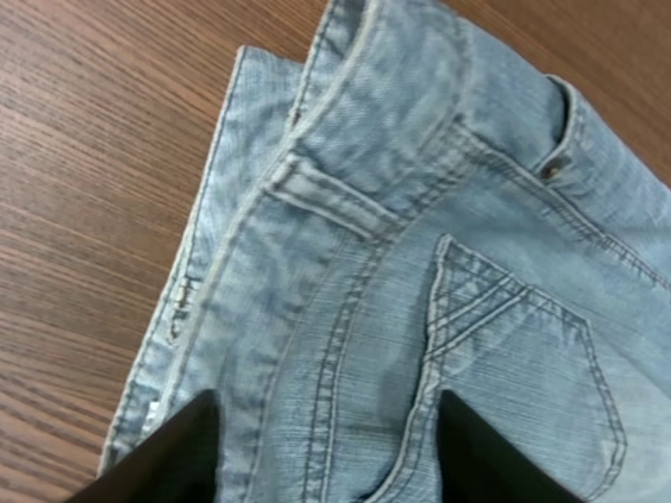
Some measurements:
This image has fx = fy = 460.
### What's the length of the vector from the spot at <9, 362> to the pocket at <520, 370> (centimeters)? Digits only.
22.4

### Which object, the spot at <659, 27> or the pocket at <520, 370>, has more distance to the camera?
spot at <659, 27>

### How far away does the spot at <385, 303> sit from the point where this was shot (centimeters)? Digits only.
19.9

### Give me the range from the camera to the spot at <164, 144>. Report lengths in centimeters. Digits only.
18.4

### Need the farther of the spot at <389, 264> and the spot at <298, 161> from the camera.
spot at <389, 264>

### Where along the depth axis is the spot at <418, 222>, counting from the camera (centimeters)? Digits only.
19.7

### Need depth of the spot at <9, 362> from the camera. Report lengths in centimeters. Digits only.
16.6

